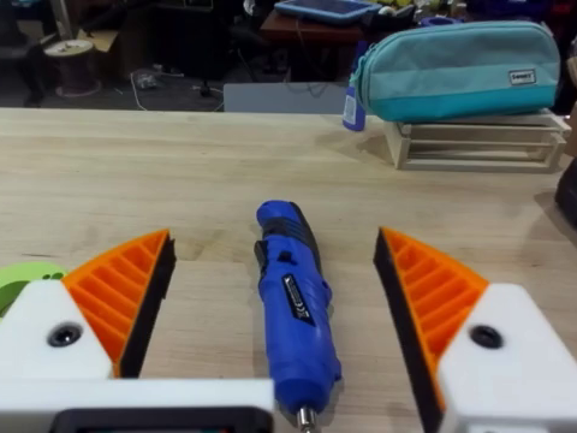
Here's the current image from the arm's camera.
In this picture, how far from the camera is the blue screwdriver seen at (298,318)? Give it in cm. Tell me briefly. Somewhere near 30.4 cm.
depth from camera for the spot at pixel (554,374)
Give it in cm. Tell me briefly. About 10.9 cm.
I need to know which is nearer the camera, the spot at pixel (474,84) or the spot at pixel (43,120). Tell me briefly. The spot at pixel (474,84) sits closer.
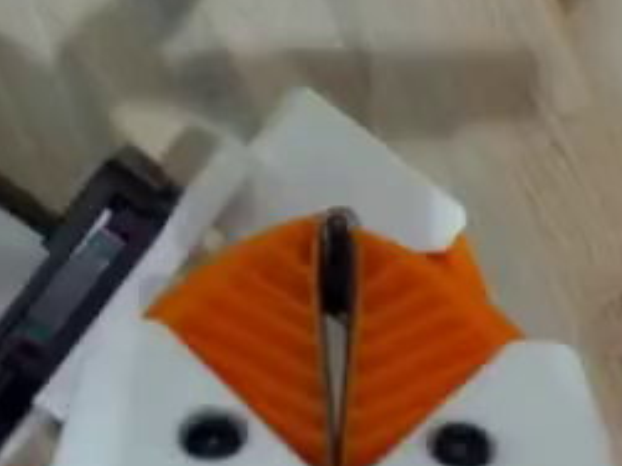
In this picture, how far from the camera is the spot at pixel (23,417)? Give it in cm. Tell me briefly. Somewhere near 20.8 cm.
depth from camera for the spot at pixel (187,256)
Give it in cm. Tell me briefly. About 20.2 cm.
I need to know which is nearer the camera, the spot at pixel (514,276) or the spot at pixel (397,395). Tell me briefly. The spot at pixel (397,395) sits closer.
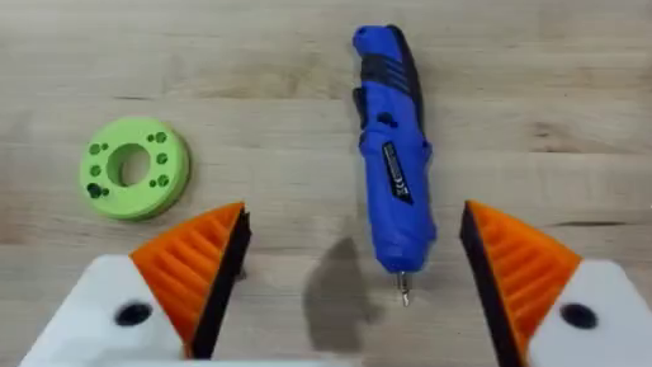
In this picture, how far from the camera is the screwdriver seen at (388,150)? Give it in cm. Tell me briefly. Somewhere near 34.9 cm.
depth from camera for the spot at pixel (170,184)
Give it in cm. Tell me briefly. About 38.9 cm.
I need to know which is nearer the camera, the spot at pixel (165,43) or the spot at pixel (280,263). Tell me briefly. The spot at pixel (280,263) sits closer.
